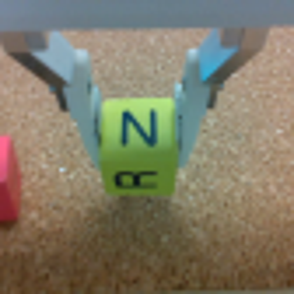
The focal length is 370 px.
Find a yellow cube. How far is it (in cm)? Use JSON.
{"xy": [138, 145], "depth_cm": 19.0}
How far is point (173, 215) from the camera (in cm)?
22.0
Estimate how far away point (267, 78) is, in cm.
33.0
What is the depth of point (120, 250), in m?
0.202
